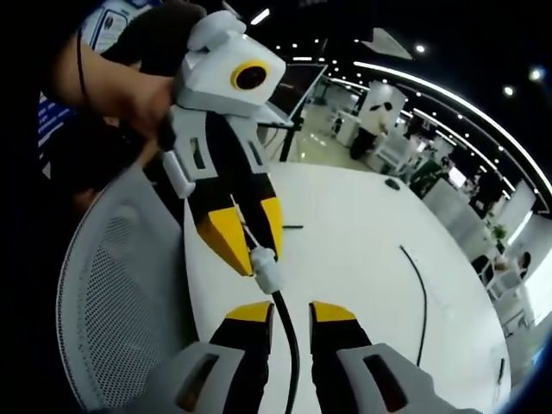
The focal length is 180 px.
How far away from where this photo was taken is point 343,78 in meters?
4.703

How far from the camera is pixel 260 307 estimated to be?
0.298 feet

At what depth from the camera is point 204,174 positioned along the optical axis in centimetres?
10.4

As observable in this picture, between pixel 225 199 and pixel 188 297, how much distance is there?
23.2 centimetres

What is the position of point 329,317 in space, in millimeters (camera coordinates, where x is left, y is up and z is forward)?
(-24, -54, 82)

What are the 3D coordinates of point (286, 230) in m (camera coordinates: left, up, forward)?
(-0.006, -0.035, 0.404)

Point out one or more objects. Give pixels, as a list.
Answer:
- black cable (292, 346)

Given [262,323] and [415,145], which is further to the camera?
[415,145]

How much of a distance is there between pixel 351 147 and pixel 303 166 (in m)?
3.698

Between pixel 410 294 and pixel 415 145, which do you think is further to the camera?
pixel 415 145

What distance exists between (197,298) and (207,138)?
0.232m

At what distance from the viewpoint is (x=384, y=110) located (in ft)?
8.984

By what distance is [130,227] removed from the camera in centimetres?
18.7

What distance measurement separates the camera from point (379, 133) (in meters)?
3.005

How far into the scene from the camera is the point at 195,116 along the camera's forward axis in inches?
4.17

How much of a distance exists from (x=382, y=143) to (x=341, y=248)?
10.263 ft

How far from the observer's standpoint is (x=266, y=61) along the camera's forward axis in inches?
3.84

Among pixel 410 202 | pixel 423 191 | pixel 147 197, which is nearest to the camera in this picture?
pixel 147 197
